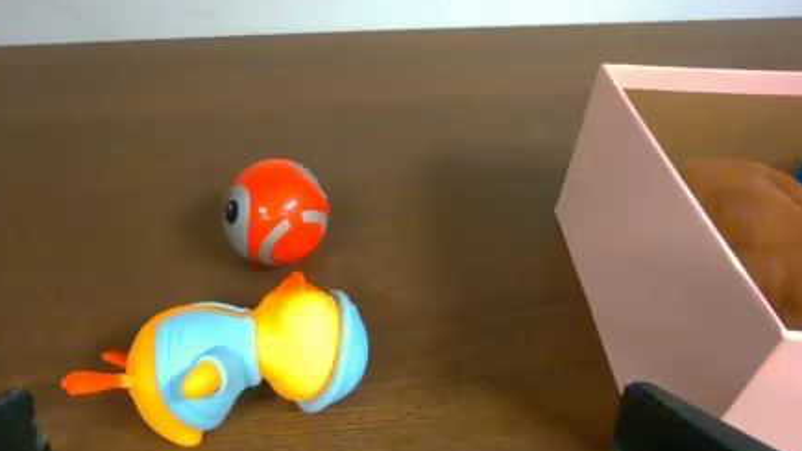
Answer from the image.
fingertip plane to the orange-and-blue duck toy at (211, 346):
11.8cm
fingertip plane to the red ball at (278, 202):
20.9cm
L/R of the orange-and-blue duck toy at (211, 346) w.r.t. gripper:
left
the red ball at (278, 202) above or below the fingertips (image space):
above
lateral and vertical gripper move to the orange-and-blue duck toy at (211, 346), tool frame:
4.9cm to the left, 8.2cm down
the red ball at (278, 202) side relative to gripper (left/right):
left
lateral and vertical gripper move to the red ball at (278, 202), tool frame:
3.0cm to the left, 6.2cm down
